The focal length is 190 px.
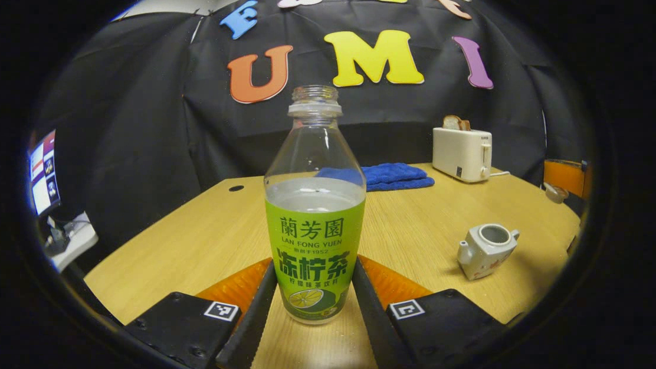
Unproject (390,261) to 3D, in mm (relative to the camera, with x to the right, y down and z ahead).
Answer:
(79, 108, 209)

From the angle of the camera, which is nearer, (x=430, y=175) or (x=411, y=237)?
(x=411, y=237)

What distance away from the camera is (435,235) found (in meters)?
0.25

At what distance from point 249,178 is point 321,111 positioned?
0.62m

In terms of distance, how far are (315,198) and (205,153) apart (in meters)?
0.79

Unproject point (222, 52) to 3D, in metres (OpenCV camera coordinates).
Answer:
(-0.448, -0.668, 0.530)

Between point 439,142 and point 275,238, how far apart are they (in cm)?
57.8

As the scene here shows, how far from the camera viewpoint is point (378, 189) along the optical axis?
0.44 m

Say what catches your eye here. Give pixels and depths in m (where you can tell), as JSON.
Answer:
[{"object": "water bottle", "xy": [315, 227]}, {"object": "teapot", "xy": [486, 250]}, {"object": "table", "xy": [436, 220], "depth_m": 0.285}]

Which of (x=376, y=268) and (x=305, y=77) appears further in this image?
(x=305, y=77)

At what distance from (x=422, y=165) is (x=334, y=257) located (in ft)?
1.99

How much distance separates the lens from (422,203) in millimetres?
351

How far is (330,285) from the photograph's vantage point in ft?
0.34

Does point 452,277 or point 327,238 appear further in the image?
point 452,277

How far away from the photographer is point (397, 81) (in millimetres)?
504

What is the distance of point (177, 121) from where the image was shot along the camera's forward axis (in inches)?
22.68

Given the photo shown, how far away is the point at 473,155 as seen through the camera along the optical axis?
366 mm

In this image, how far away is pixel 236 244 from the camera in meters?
0.26
